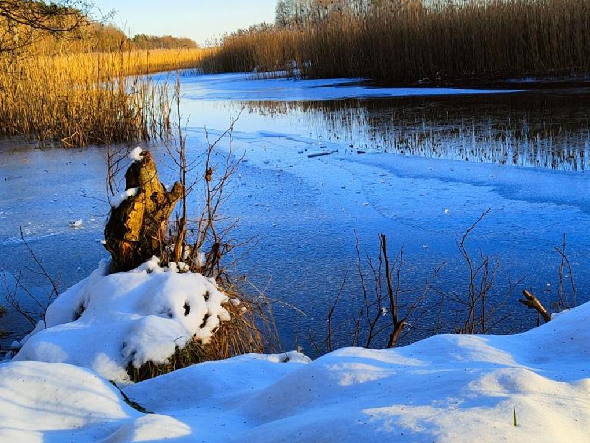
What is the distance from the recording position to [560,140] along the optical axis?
7230 millimetres

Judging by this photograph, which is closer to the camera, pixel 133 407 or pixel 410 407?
pixel 410 407

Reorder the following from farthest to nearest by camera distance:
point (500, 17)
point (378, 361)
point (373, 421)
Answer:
point (500, 17), point (378, 361), point (373, 421)

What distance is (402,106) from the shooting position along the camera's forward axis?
11487mm

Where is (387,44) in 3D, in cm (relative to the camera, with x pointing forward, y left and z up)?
(1651, -220, 414)

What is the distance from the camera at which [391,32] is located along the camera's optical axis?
1633cm

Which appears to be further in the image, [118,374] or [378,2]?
[378,2]

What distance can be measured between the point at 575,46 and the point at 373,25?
5301mm

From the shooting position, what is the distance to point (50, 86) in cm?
1105

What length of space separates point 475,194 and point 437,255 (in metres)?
1.47

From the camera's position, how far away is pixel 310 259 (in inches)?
171

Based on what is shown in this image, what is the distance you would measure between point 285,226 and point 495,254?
1640 millimetres

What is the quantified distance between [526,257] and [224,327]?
1823 millimetres

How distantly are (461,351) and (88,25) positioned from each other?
620 centimetres

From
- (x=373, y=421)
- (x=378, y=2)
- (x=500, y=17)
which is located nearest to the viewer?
(x=373, y=421)

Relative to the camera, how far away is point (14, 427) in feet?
6.34

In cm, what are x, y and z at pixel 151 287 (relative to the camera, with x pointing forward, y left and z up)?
(336, 67, -31)

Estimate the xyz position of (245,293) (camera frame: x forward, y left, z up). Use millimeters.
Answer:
(3981, 272, -404)

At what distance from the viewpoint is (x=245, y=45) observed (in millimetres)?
25657

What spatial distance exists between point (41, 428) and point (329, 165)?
5483 mm

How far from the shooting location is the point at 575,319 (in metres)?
2.47

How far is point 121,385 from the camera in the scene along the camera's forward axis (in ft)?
9.20

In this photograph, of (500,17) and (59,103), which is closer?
(59,103)
